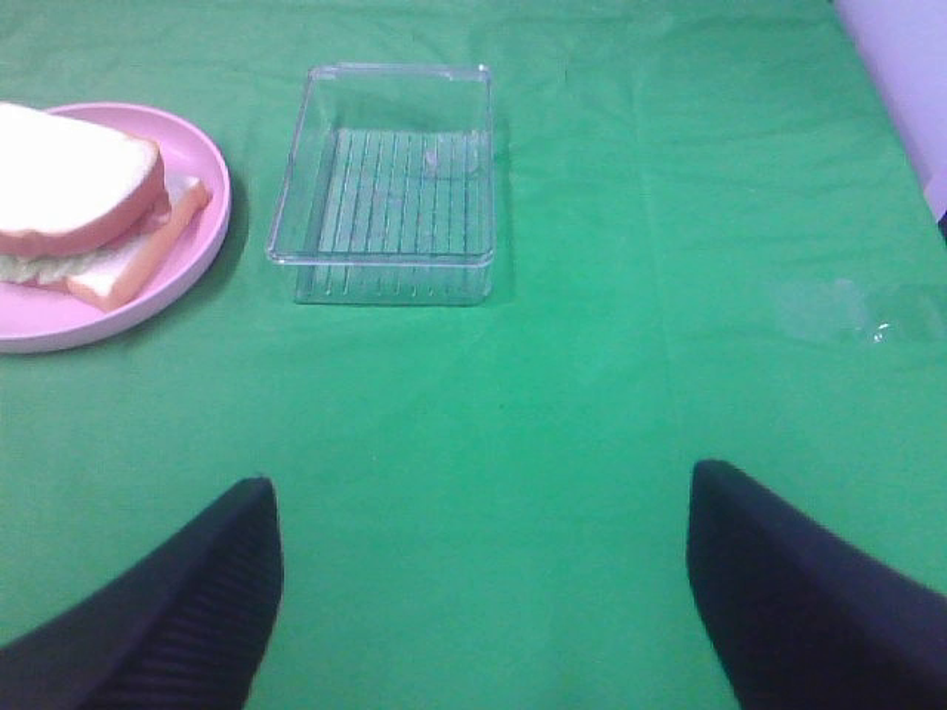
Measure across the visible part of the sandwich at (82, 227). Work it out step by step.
True span ≈ 10.8 cm
Endpoints: (64, 291), (111, 129)
Span in pixels = √((111 - 64)² + (291 - 129)²) = 169 px
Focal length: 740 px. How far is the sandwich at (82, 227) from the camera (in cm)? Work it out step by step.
Distance = focal length · true span / span in pixels = 740 · 10.8 / 169 = 47.3 cm
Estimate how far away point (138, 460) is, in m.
0.390
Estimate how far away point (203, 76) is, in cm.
60.3
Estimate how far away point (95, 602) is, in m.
0.081
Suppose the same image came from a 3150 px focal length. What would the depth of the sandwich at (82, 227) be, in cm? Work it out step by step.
Distance = focal length · true span / span in pixels = 3150 · 10.8 / 169 = 201.3 cm
